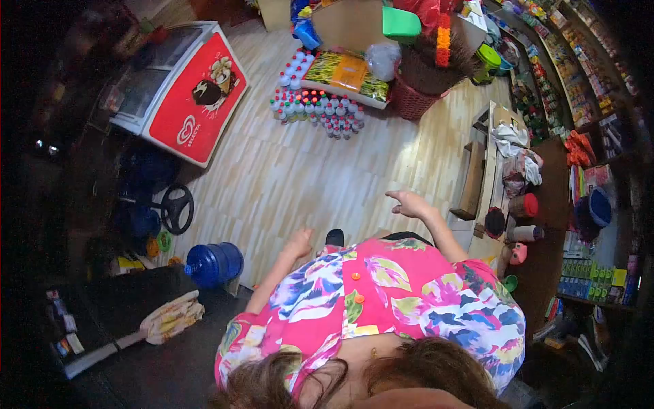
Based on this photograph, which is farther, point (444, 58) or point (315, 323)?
point (444, 58)

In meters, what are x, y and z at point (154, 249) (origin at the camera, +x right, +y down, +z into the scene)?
(-1.573, 0.399, 1.230)

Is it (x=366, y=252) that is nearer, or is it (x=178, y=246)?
(x=366, y=252)

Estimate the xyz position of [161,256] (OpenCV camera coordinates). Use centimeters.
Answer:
(-148.0, 44.8, 123.3)

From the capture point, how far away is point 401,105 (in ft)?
4.213

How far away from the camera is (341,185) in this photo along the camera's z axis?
1.344 m

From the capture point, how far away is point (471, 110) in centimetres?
141.7

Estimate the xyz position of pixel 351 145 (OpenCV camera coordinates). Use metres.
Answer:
(0.086, -0.390, 1.380)

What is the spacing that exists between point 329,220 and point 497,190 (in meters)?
1.112

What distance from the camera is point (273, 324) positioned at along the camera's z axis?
0.220 meters

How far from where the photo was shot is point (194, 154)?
111.1cm

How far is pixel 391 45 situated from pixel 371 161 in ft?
2.660

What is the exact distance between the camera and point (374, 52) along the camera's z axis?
1.067 metres

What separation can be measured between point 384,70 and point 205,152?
1.320 meters

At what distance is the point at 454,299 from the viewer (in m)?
0.209

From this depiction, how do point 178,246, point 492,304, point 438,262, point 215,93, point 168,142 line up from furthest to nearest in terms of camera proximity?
point 178,246, point 215,93, point 168,142, point 438,262, point 492,304

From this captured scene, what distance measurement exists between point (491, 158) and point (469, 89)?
86.7cm

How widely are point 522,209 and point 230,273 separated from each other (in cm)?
186.5

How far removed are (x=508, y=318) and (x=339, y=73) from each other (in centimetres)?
145.5

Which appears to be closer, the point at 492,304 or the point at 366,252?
the point at 492,304

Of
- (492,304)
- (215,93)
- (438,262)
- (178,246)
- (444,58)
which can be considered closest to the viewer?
(492,304)

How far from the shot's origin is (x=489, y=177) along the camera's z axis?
1017 mm

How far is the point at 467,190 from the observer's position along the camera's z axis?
4.028 feet
